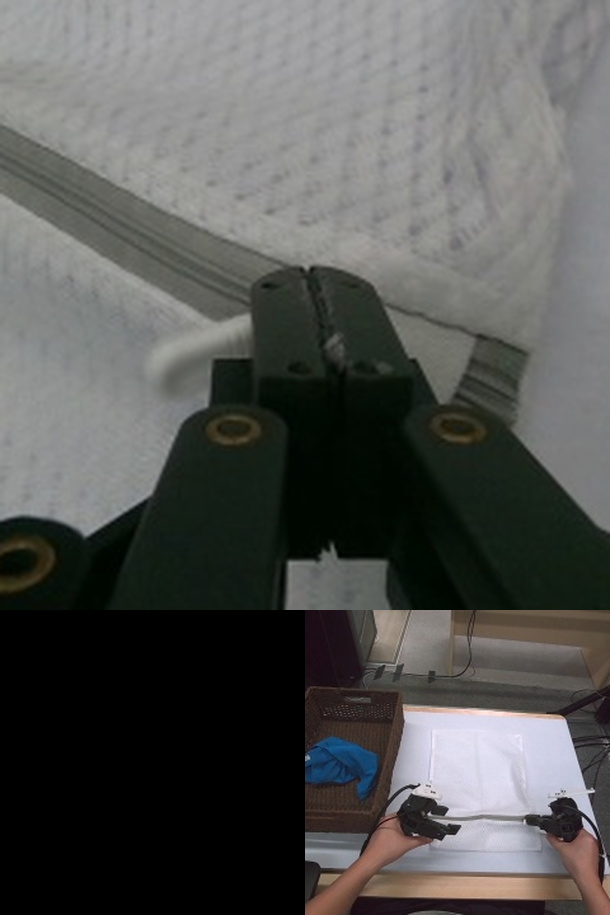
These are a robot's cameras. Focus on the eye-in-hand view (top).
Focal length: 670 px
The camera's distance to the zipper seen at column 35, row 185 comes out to 0.145 metres.
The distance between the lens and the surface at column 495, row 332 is 0.106 metres.
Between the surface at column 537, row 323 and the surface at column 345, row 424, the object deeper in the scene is the surface at column 537, row 323.
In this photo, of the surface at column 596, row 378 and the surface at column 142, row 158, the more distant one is the surface at column 142, row 158.
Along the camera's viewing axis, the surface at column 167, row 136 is 0.145 metres out.
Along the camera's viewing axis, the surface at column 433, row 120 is 0.136 metres out.
